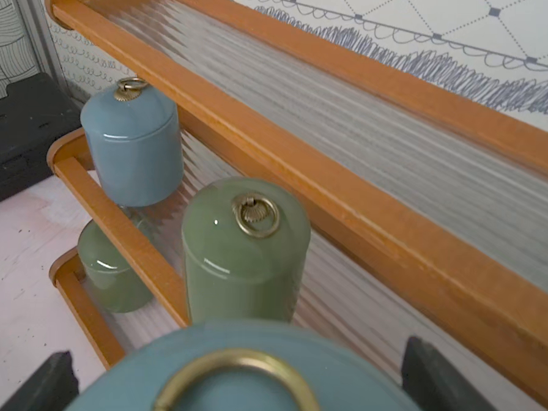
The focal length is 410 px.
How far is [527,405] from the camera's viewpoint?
270 mm

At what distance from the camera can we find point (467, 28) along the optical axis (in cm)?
32.2

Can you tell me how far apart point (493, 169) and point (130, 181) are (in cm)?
24.7

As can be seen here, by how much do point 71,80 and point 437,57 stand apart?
0.640 metres

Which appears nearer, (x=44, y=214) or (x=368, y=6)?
(x=368, y=6)

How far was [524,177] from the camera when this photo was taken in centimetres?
19.3

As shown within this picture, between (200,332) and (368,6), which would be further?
(368,6)

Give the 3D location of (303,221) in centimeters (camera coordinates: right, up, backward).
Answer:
(1.6, -0.7, -24.7)

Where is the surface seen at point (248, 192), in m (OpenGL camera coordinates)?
(-0.016, 0.008, -0.237)

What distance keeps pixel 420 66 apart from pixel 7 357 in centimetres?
47.7

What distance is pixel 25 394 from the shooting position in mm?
82

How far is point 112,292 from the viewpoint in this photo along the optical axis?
0.408 meters

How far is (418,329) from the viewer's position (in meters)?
0.295

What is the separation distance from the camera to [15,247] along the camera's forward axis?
500 millimetres

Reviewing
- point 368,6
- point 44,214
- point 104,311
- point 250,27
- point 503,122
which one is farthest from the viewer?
point 44,214

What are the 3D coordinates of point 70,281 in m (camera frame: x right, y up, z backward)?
(-0.226, -0.075, -0.450)

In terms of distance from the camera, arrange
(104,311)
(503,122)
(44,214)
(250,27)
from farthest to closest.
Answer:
(44,214)
(104,311)
(250,27)
(503,122)

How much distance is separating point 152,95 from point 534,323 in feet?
0.876

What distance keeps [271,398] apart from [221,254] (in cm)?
15.5

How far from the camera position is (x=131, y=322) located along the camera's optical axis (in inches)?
17.40

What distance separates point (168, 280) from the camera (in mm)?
300

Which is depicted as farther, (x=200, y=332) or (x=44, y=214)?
(x=44, y=214)

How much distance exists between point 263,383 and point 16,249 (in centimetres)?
53.7
